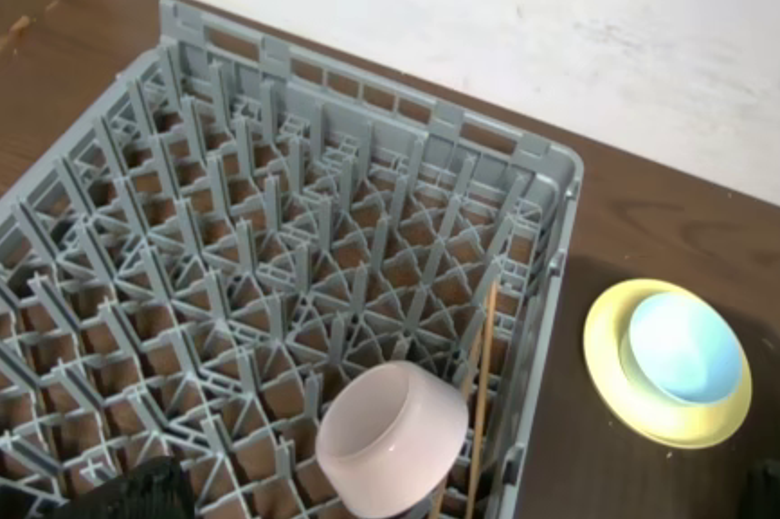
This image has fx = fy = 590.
How far left or right of the fingertips is the white cup at 391,435 (meters)? Positive means right. -0.043
The white cup at 391,435: still ahead of the fingertips after they advance 0.59 m in the direction they face? Reply YES or NO. NO
